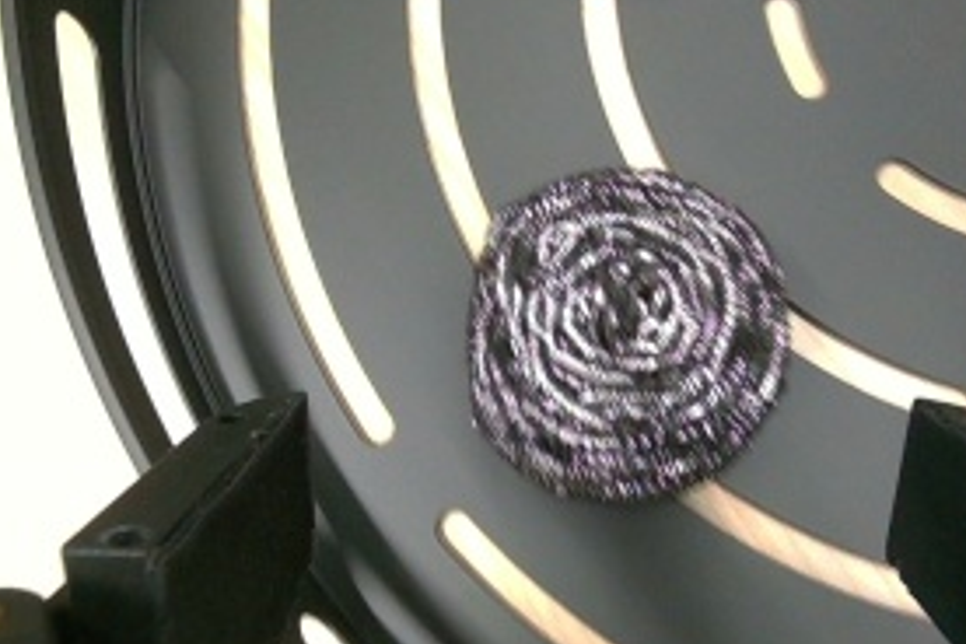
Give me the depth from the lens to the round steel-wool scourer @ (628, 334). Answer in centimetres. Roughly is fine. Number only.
12

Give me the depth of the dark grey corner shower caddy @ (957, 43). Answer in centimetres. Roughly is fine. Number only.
16

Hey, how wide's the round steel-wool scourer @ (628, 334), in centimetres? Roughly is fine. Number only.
5

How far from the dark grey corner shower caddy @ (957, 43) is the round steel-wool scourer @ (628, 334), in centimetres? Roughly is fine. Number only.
11

